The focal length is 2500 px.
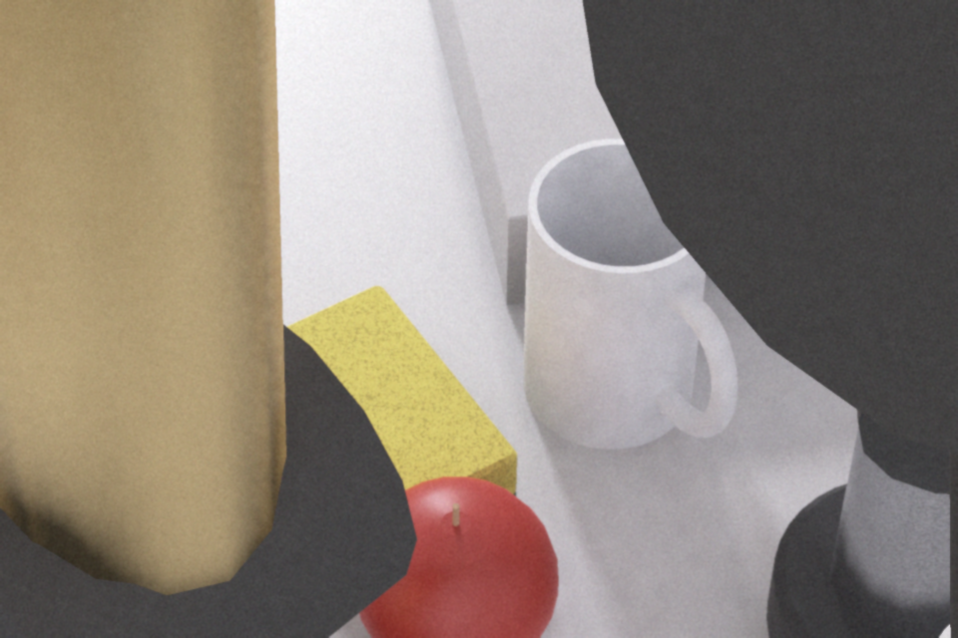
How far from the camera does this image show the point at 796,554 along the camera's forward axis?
91.5 cm

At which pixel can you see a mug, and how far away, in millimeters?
[615, 319], 930 millimeters

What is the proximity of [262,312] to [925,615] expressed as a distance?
34.3 centimetres

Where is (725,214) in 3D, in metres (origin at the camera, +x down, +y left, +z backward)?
(-0.015, -0.037, -0.371)

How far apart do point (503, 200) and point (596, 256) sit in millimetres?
44

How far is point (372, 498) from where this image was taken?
28.64 inches

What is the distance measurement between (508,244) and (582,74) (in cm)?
9.0

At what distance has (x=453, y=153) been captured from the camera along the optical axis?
1.096m

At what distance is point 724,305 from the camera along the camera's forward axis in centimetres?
104.0

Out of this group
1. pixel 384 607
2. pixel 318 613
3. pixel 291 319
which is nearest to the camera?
pixel 318 613

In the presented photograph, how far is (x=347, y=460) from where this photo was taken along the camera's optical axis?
0.723 m

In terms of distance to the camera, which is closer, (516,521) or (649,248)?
(516,521)

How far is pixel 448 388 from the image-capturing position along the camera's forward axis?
970mm

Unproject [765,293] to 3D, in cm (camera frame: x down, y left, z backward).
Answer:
(-0.4, -4.3, -37.4)

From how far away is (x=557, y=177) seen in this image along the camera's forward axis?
952mm

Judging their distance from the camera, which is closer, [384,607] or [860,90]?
[860,90]

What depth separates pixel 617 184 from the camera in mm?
970

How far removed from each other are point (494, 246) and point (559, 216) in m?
0.083
